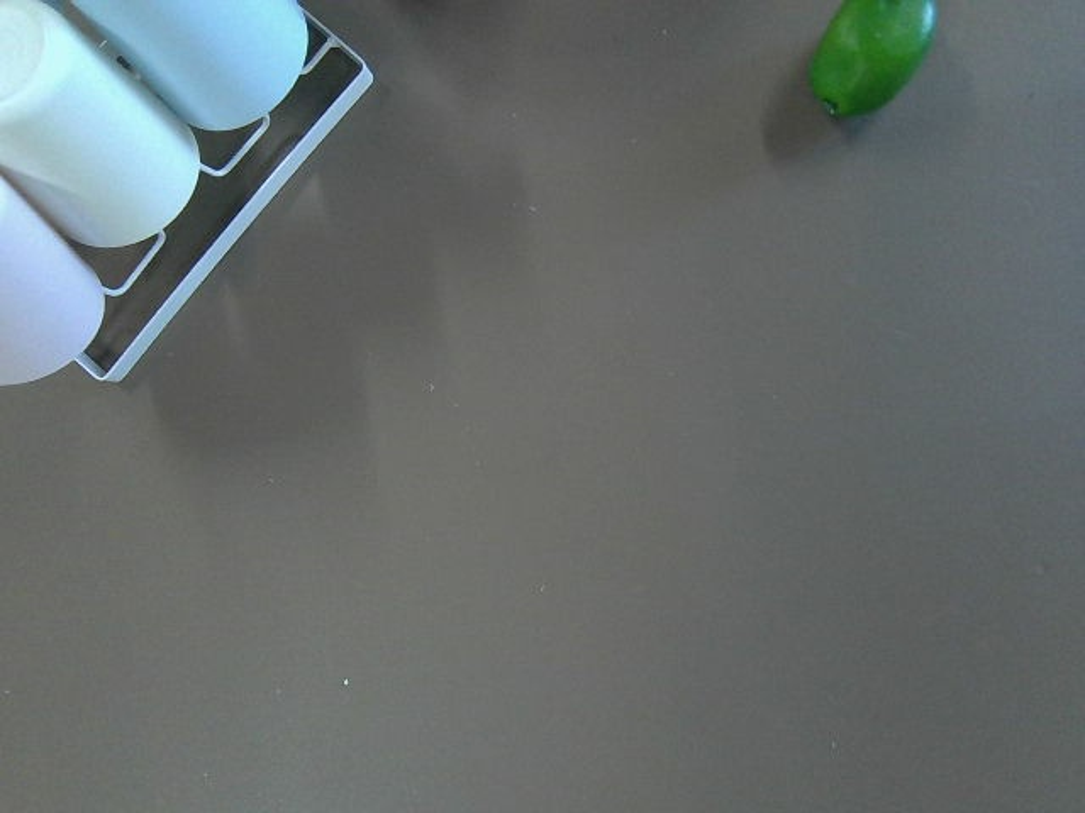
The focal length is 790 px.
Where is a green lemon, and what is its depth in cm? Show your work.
Position in the image: (875, 41)
Edge pixels: (828, 30), (913, 72)
Span in pixels = √((913 - 828)² + (72 - 30)²) = 95 px
Real span ≈ 4.6 cm
Depth = focal length · real span / span in pixels = 790 · 4.6 / 95 = 38.3 cm
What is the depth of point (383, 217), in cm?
43.5
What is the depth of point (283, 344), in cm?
43.8
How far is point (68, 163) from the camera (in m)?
0.311
